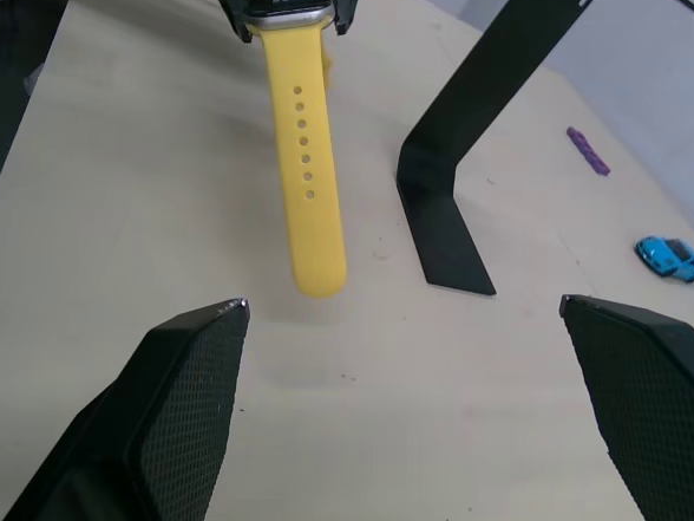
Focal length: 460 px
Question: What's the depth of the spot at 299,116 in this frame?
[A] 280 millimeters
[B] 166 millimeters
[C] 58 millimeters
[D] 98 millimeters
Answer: [B] 166 millimeters

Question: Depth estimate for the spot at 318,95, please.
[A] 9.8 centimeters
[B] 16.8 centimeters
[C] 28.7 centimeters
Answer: [B] 16.8 centimeters

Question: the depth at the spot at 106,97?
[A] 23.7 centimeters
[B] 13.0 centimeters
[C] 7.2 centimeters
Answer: [A] 23.7 centimeters

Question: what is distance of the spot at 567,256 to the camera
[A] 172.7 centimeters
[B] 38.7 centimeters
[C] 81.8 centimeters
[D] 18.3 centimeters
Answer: [B] 38.7 centimeters

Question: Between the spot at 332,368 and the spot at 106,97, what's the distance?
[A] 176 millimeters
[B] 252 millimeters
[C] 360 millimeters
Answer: [A] 176 millimeters

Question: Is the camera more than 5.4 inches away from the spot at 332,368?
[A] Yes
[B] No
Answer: [A] Yes

